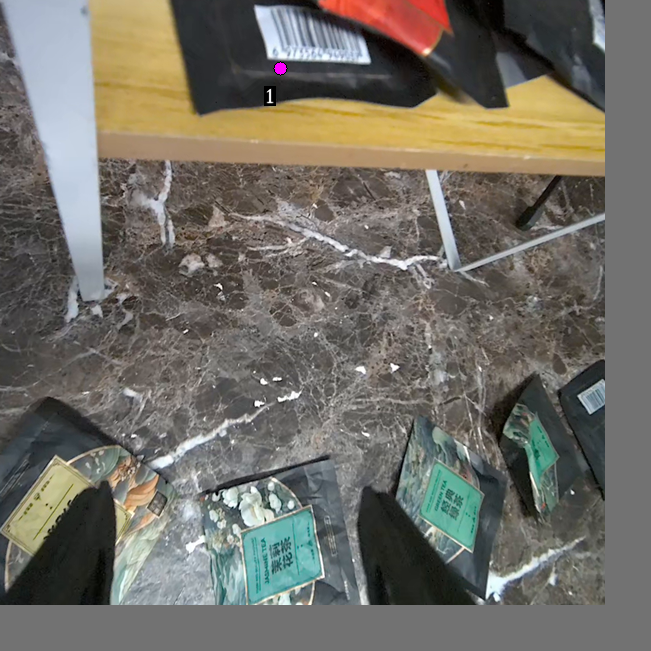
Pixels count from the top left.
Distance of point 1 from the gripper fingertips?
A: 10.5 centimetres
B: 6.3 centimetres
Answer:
A
